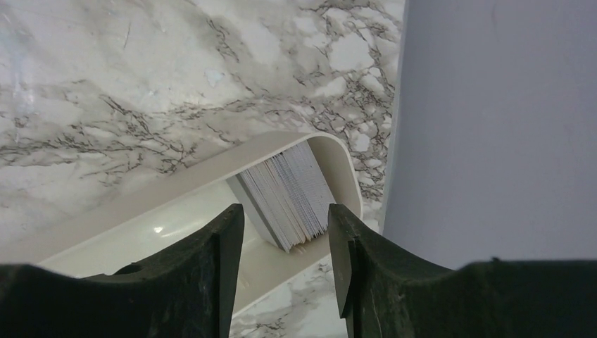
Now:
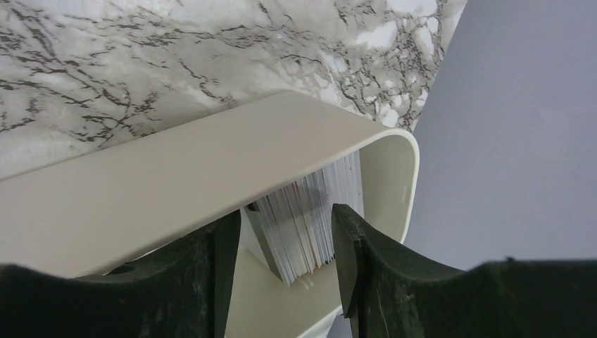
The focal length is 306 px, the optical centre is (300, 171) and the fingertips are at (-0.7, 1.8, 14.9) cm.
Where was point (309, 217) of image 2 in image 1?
[289, 199]
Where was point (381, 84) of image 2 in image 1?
[346, 117]
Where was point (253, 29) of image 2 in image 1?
[245, 100]
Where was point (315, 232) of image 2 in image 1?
[298, 211]
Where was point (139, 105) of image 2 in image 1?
[188, 151]
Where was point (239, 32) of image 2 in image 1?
[237, 104]
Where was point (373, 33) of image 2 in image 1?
[327, 87]
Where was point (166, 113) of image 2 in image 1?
[202, 153]
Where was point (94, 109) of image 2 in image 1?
[166, 155]
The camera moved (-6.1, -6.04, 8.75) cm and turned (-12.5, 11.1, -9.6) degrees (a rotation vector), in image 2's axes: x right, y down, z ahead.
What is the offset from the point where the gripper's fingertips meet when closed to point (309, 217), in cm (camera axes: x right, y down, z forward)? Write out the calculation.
Same point in image 1: (289, 199)
Lens distortion: small
Corrected for the turn = (289, 199) rotated by (12.5, -11.1, 9.6) degrees = (229, 124)
Parallax in y = 124 - 217 = -93 px
Pixels from centre = 124 - 171 = -47 px
Depth = (focal length × move down - pixels from centre × move ahead) / parallax = (306 × (-6.04) - (-47) × 8.75) / (-93) = (-1848.24 - (-411.25)) / (-93) = -1436.99 / (-93) = 15.5 cm
Right of the camera = (x - centre x) × depth / focal length = (309 - 300) × 15.5 / 306 = 0.5 cm
Down from the camera = (y - centre y) × depth / focal length = (217 - 171) × 15.5 / 306 = 2.3 cm
Offset = (right, down, depth) - fingertips = (0.5, 2.3, 15.5) - (-0.7, 1.8, 14.9) = (1.2, 0.5, 0.6) cm
Between the fingers? yes
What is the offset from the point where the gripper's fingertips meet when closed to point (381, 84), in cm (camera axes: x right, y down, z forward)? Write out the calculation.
Same point in image 1: (346, 117)
Lens distortion: small
Corrected for the turn = (346, 117) rotated by (12.5, -11.1, 9.6) degrees = (302, 50)
Parallax in x = 302 - 381 = -79 px
Pixels from centre = 302 - 300 = 2 px
Depth = (focal length × move right - pixels from centre × move ahead) / parallax = (306 × (-6.1) - 2 × 8.75) / (-79) = (-1866.6 - 17.5) / (-79) = -1884.1 / (-79) = 23.8 cm
Right of the camera = (x - centre x) × depth / focal length = (381 - 300) × 23.8 / 306 = 6.3 cm
Down from the camera = (y - centre y) × depth / focal length = (84 - 171) × 23.8 / 306 = -6.8 cm
Offset = (right, down, depth) - fingertips = (6.3, -6.8, 23.8) - (-0.7, 1.8, 14.9) = (7.0, -8.6, 8.9) cm
Between the fingers? no
